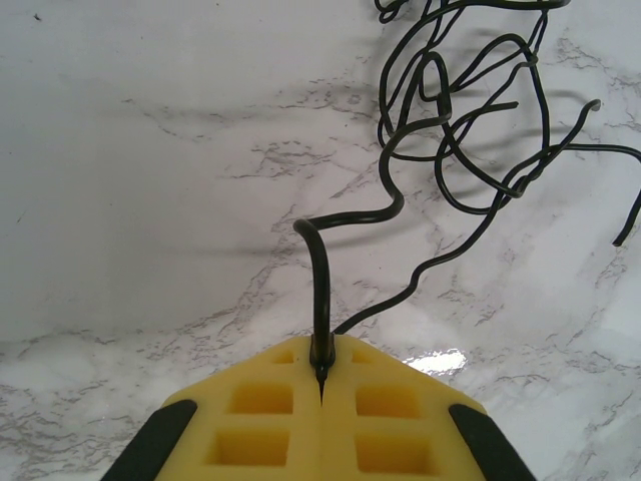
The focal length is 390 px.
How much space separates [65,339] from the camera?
0.446 ft

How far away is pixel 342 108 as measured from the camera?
158 mm

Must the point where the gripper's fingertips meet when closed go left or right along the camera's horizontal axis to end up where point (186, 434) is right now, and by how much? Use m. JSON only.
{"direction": "left", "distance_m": 0.021}

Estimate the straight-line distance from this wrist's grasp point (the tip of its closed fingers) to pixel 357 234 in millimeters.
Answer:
75

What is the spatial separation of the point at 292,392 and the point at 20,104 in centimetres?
13.5

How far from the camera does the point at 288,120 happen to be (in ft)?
0.502

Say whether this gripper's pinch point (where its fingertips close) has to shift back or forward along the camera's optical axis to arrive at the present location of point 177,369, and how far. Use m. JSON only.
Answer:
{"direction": "forward", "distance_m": 0.051}

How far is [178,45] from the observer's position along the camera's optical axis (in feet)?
0.465

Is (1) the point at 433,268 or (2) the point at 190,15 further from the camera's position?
(1) the point at 433,268

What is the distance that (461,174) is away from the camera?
0.173 meters

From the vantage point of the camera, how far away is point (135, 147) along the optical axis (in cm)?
13.9

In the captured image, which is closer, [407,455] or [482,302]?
[407,455]

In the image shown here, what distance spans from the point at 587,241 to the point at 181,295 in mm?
192

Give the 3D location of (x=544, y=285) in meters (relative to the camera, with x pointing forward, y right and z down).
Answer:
(0.187, 0.109, 0.022)

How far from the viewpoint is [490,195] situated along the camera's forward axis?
0.582 ft

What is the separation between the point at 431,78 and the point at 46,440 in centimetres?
20.3

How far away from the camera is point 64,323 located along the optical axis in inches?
5.35

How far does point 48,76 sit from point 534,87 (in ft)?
0.656

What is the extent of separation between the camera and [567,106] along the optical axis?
0.612 feet

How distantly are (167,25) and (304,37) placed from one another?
5.1cm

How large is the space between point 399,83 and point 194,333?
0.130 metres

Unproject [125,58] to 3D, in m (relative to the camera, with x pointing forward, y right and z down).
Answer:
(0.137, -0.069, -0.064)

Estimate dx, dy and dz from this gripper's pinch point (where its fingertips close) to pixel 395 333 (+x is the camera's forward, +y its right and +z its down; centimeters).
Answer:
(7.3, 3.2, 1.0)

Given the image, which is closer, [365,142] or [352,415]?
[352,415]

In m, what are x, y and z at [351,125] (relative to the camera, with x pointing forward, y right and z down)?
(0.159, 0.013, -0.046)

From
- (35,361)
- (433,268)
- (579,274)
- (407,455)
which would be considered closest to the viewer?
(407,455)

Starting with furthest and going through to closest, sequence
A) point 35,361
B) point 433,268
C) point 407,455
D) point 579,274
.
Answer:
1. point 579,274
2. point 433,268
3. point 35,361
4. point 407,455
